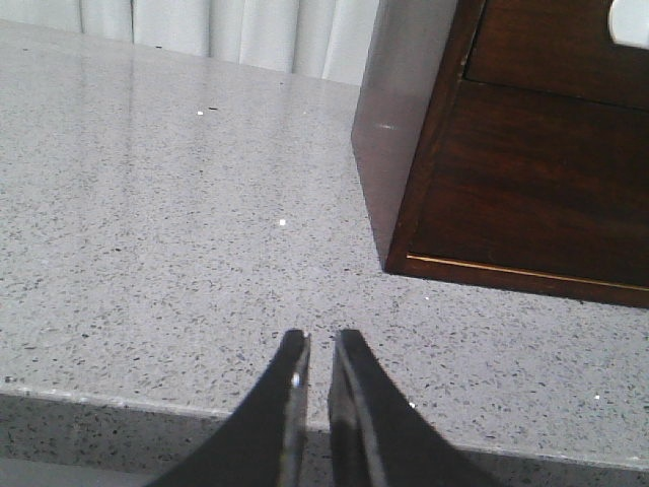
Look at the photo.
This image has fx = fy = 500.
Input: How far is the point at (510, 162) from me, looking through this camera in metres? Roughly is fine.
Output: 0.27 metres.
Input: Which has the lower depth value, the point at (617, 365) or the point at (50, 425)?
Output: The point at (50, 425).
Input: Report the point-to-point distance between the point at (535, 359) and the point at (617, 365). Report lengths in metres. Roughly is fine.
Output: 0.04 metres.
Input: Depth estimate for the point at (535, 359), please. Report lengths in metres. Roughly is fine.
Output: 0.25 metres.
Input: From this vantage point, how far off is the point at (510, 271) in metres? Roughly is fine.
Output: 0.30 metres.
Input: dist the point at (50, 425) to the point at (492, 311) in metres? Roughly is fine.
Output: 0.22 metres.
